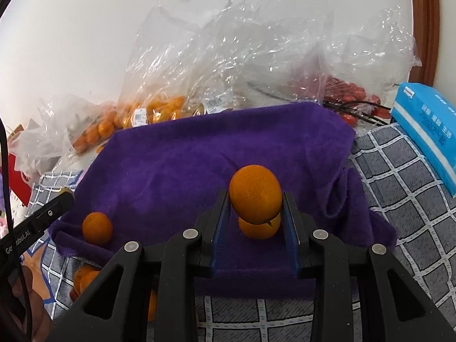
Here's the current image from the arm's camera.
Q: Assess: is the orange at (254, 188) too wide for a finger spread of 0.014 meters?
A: Yes
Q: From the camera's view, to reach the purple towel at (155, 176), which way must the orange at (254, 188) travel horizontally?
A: Left
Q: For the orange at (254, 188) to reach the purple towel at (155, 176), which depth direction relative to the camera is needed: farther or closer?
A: Farther
